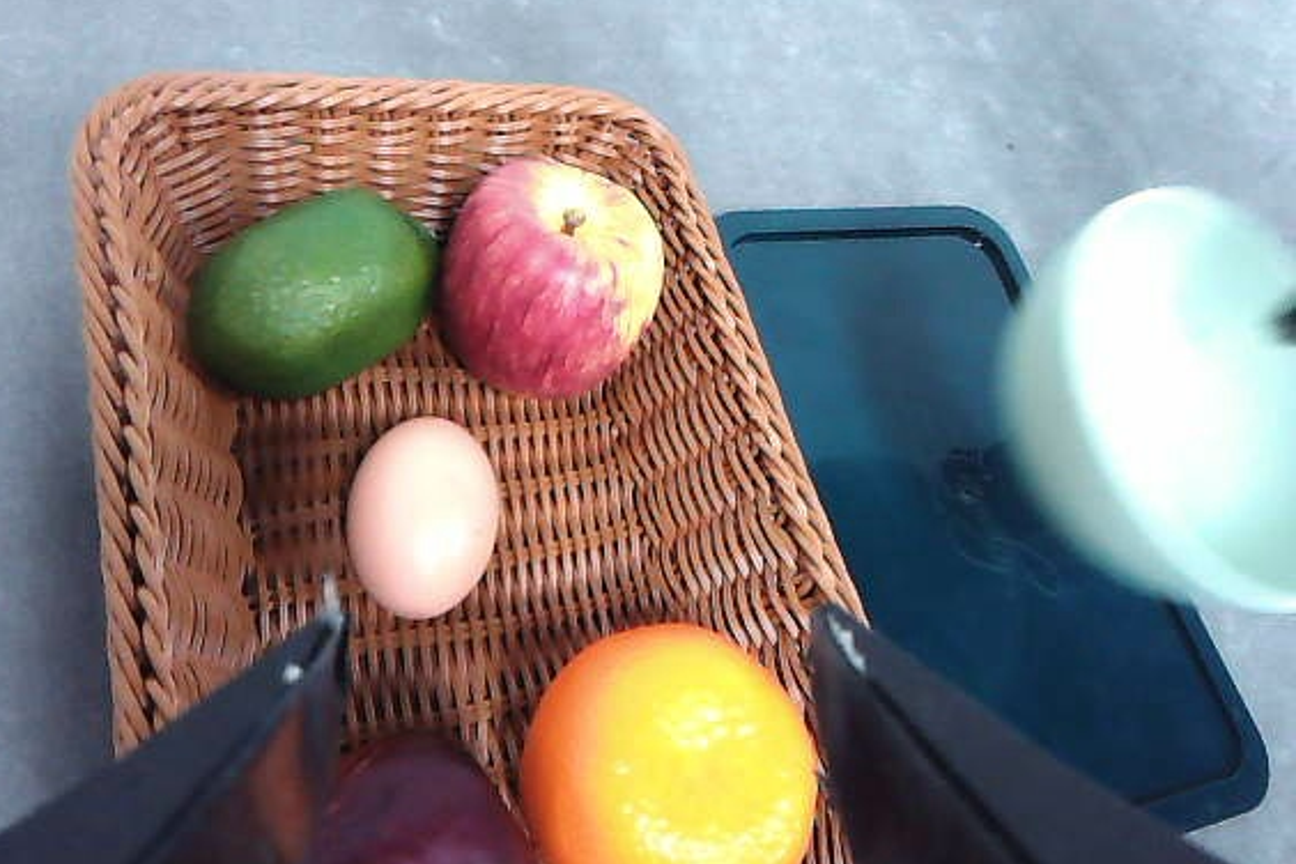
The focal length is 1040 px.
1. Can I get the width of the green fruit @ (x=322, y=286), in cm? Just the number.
5.2
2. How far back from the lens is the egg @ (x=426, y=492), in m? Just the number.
0.297
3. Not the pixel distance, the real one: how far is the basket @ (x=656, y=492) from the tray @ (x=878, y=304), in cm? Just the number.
16.2
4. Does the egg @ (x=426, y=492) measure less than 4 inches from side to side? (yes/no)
yes
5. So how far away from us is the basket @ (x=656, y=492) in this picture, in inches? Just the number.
14.0
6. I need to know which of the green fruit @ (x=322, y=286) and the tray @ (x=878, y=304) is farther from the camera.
tray
